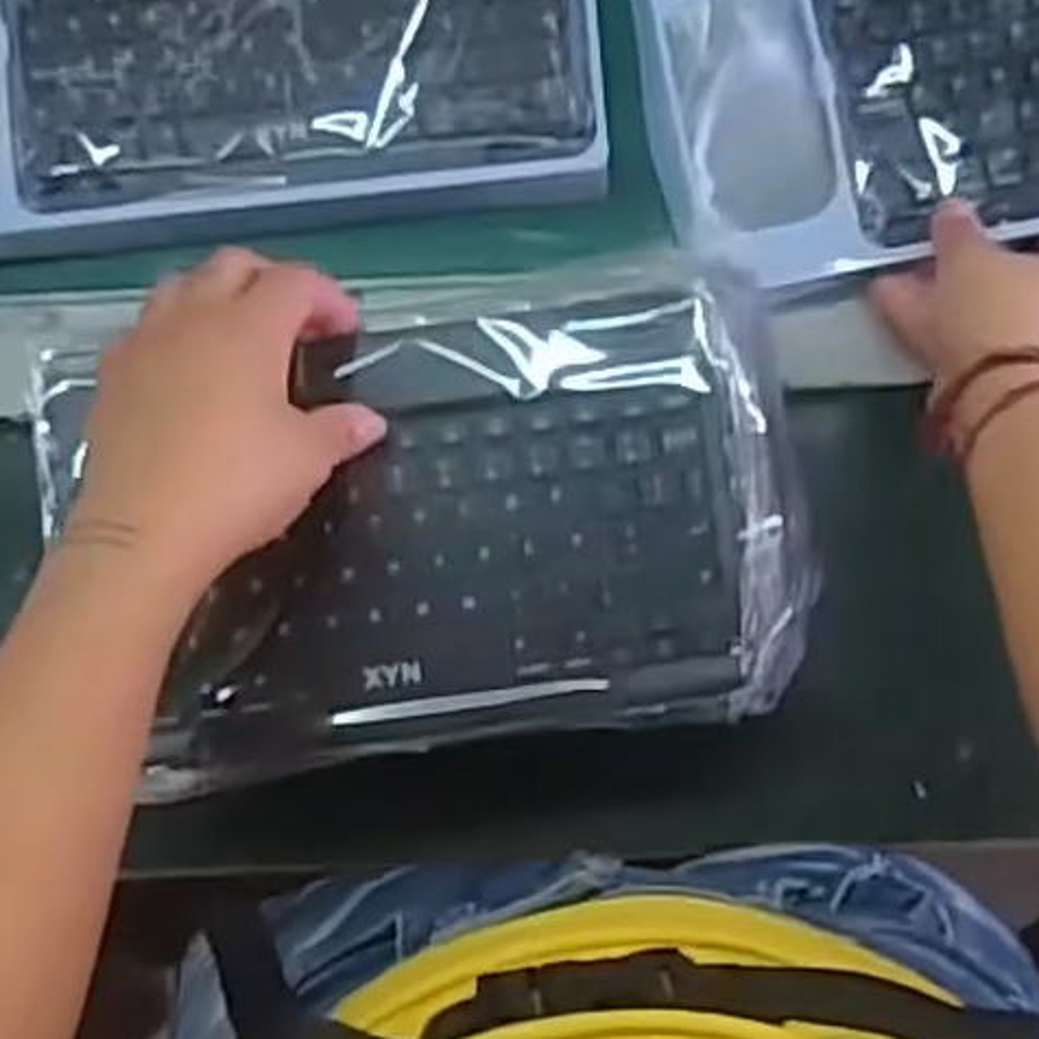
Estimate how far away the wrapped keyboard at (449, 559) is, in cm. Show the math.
Endpoints: (163, 679), (814, 584)
Physical size ~ 24.7 cm
Apparent size = sqrt((814 - 163)**2 + (679 - 584)**2) = 658 px
Focal length ~ 1440 px
Distance = focal length * physical size / apparent size = 1440 * 24.7 / 658 = 54.1 cm
